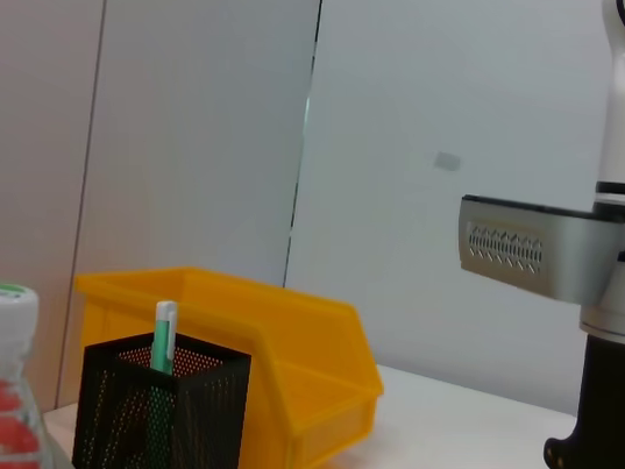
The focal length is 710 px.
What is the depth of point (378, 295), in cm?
90.2
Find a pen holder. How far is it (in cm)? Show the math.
Position in the image: (144, 417)
Endpoints: (79, 401), (246, 401)
Apparent size = 246 - 79 = 167 px
Physical size: about 9.7 cm
Distance from the camera = focal length * physical size / apparent size = 710 * 9.7 / 167 = 41.2 cm
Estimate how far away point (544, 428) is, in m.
0.71
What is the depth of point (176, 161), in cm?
69.9
